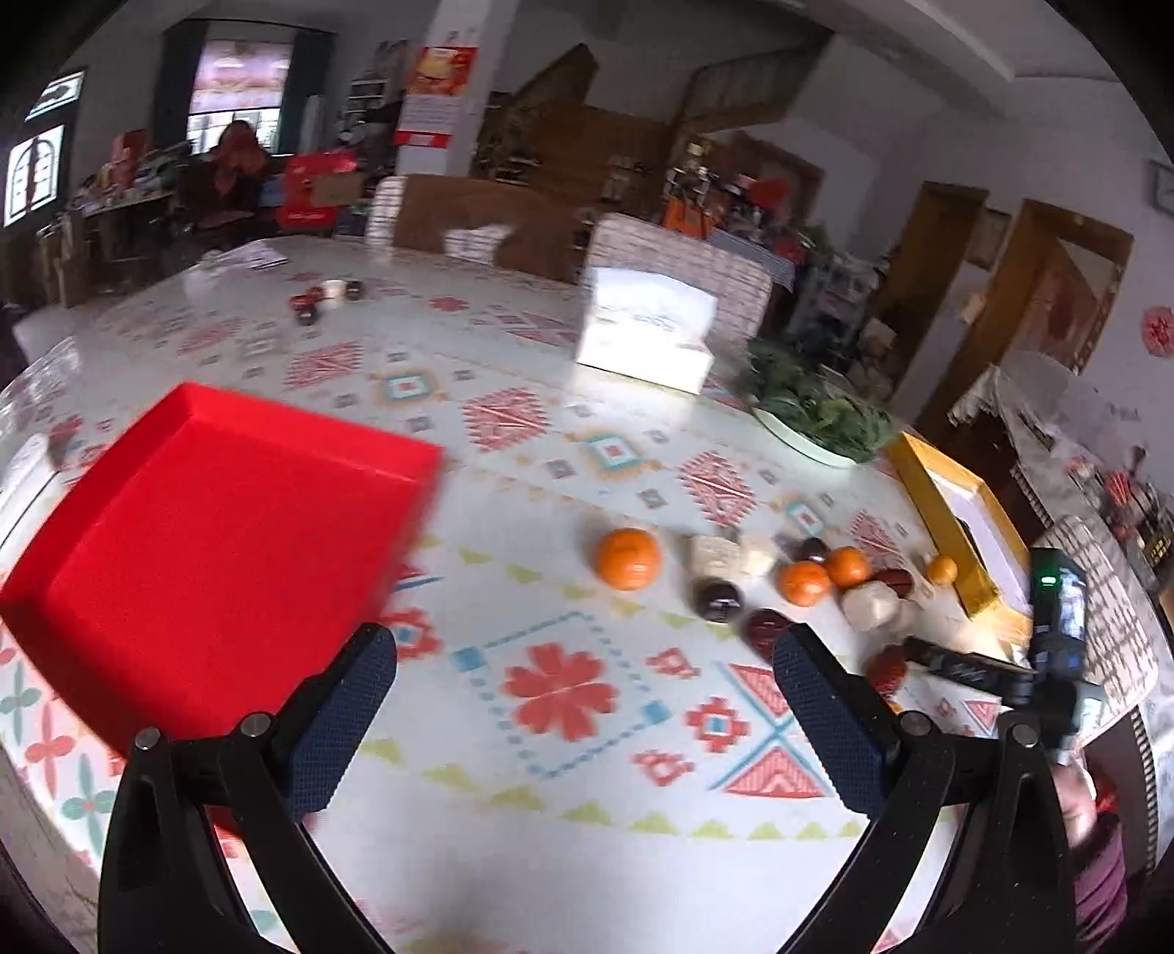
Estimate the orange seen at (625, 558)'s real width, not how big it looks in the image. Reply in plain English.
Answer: Edge to edge, the orange seen at (625, 558) spans 0.036 meters.
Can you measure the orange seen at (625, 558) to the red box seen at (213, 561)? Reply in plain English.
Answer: In the real scene, the orange seen at (625, 558) and the red box seen at (213, 561) are separated by 0.237 meters, point to point.
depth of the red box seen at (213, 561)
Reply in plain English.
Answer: Judging by eye, the red box seen at (213, 561) is 0.187 meters from the camera.
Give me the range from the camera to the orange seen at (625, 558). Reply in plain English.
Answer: Looking through the camera, the orange seen at (625, 558) is about 0.245 meters away.
